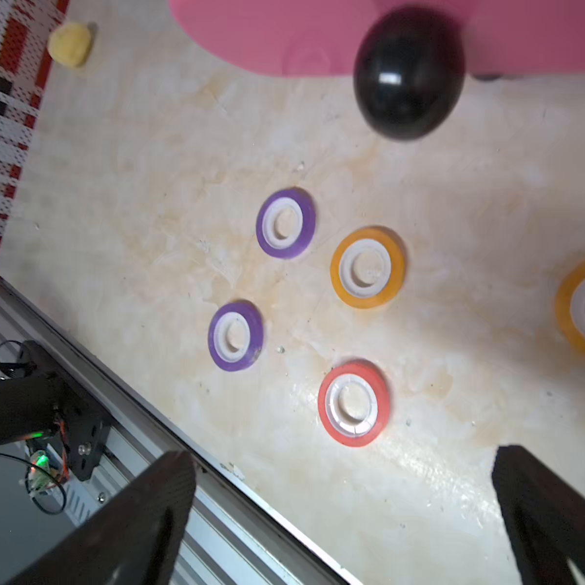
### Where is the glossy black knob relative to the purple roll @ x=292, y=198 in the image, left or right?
Right

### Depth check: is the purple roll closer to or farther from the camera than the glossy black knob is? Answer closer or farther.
Farther

